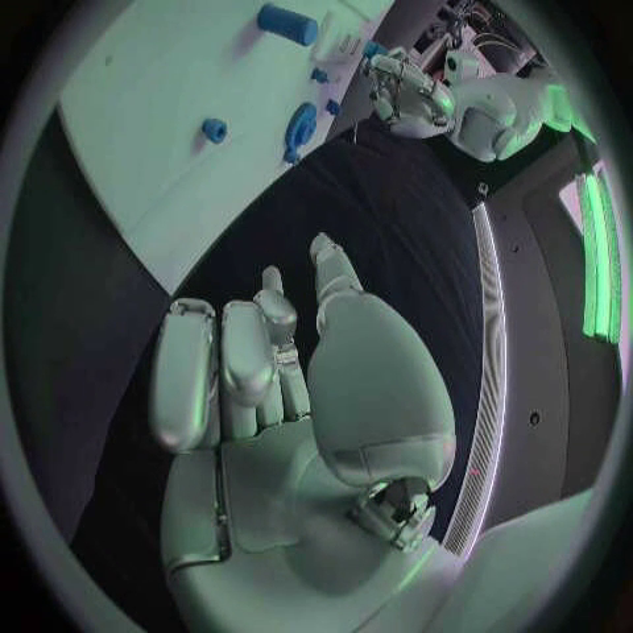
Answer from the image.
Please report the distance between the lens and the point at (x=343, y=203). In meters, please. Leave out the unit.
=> 0.765
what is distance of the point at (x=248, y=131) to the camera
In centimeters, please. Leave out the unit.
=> 13.2
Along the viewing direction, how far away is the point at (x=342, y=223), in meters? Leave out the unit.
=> 0.738
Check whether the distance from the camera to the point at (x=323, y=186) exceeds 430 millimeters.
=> Yep.
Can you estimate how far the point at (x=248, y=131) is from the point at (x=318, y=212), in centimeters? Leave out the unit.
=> 60.7
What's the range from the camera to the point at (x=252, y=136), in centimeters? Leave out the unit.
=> 14.3
